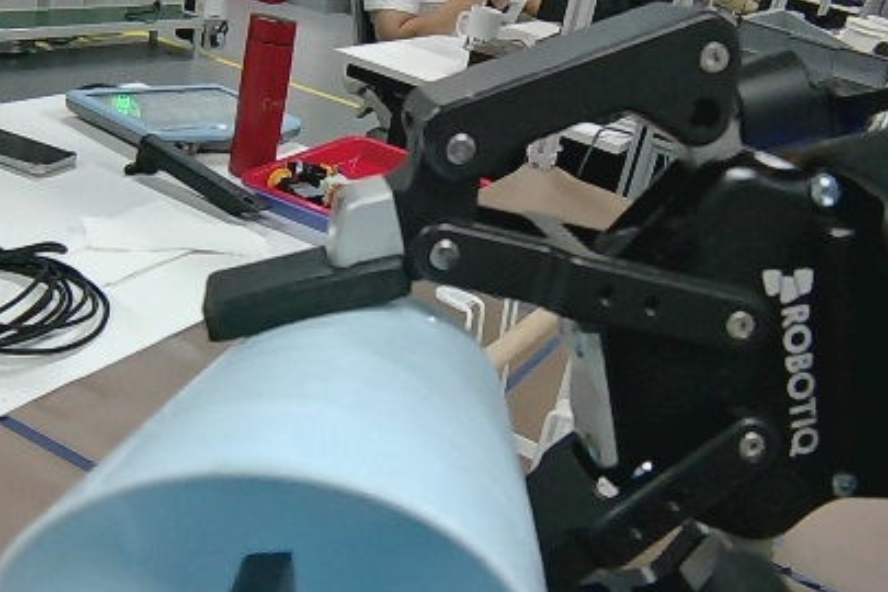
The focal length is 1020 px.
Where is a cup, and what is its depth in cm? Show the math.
Pixel: (343, 441)
Edges: (31, 527), (533, 527)
Apparent size = 533 - 31 = 502 px
Real size ≈ 7.1 cm
Distance = focal length × real size / apparent size = 1020 × 7.1 / 502 = 14.4 cm
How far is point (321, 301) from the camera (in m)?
0.184
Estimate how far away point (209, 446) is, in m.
0.131
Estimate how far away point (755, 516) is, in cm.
21.0
